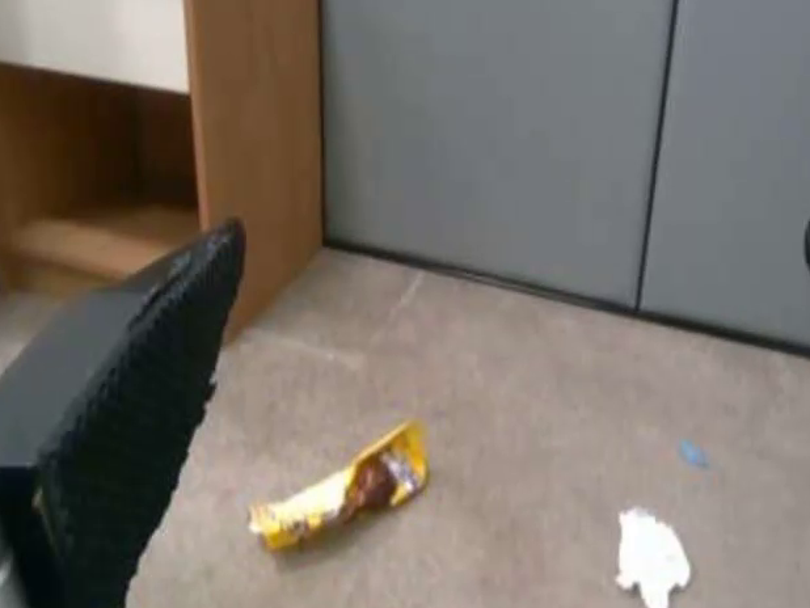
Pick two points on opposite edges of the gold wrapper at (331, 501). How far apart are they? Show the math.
Real span ≈ 18.2 cm
Opposite edges: (262, 539), (423, 452)
Span in pixels = √((423 − 262)² + (539 − 452)²) = 183 px
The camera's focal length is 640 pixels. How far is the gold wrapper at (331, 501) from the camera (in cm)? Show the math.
Distance = focal length × real span ÷ span in pixels = 640 × 18.2 ÷ 183 = 63.7 cm
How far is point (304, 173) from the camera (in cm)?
108.9
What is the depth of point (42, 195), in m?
1.04
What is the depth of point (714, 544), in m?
0.67
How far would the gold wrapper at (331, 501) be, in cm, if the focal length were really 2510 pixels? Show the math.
Distance = focal length × real span ÷ span in pixels = 2510 × 18.2 ÷ 183 = 249.6 cm
